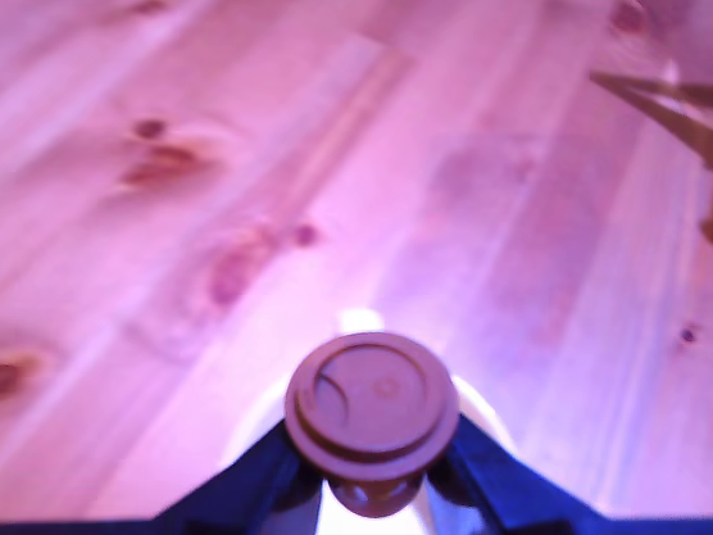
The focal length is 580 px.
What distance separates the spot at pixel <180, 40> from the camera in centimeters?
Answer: 35.2
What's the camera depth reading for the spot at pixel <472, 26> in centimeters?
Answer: 37.9
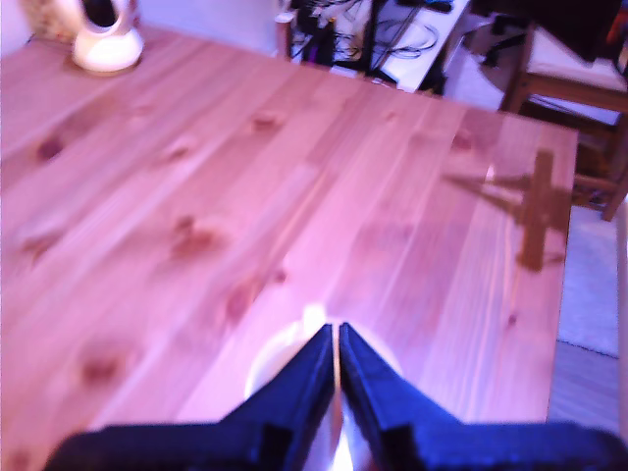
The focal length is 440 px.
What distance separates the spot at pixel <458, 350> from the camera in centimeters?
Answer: 33.2
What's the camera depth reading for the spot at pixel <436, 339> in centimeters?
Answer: 33.8
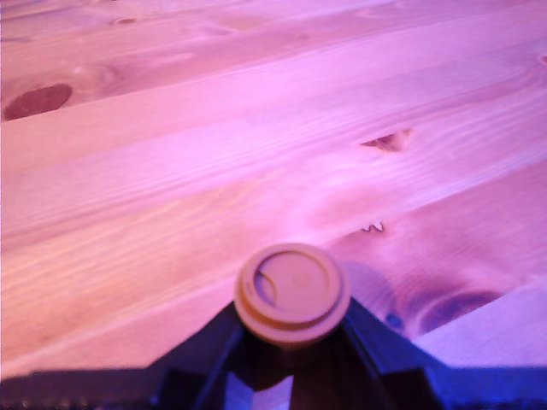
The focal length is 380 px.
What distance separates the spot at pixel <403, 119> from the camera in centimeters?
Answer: 20.2
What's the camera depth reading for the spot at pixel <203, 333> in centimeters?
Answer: 9.2
